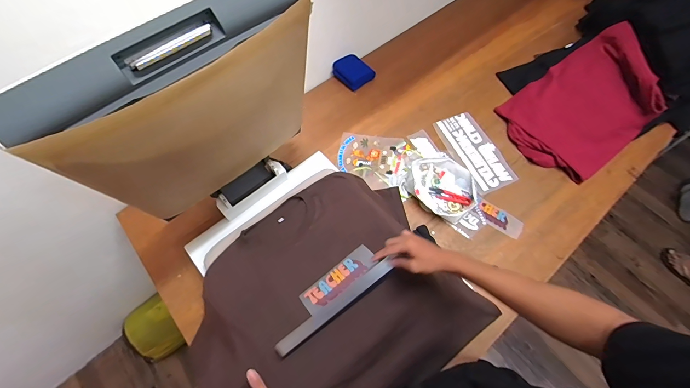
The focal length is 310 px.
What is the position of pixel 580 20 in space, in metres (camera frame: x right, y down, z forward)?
(0.899, -0.661, 1.197)

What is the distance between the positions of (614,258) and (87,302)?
8.518ft

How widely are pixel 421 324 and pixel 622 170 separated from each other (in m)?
0.820

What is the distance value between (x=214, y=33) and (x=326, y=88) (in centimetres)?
67.7

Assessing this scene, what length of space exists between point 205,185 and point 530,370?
5.089ft

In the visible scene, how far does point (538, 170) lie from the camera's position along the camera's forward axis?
36.25 inches

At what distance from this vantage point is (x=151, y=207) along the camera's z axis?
2.074ft

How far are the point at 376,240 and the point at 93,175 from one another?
0.532m

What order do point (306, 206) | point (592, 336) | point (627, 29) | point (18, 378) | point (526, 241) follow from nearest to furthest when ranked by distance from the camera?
point (592, 336), point (306, 206), point (526, 241), point (627, 29), point (18, 378)

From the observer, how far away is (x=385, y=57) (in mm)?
1129

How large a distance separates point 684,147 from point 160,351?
293.5 centimetres

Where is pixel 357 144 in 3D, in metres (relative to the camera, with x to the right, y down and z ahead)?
(0.038, -0.153, 0.971)

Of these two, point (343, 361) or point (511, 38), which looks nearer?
point (343, 361)

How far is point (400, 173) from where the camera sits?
91.5 cm

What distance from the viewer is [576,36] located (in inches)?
47.04

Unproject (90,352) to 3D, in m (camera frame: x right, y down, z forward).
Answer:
(-1.186, 0.737, 1.463)

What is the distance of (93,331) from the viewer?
146.2 cm

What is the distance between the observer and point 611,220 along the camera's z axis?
1706mm

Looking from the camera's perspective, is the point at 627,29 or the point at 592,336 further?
the point at 627,29

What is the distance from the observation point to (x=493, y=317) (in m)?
0.745

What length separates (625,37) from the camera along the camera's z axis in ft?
3.167

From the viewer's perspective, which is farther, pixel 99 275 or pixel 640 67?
pixel 99 275

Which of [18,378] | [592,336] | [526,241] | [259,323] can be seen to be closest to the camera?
[592,336]
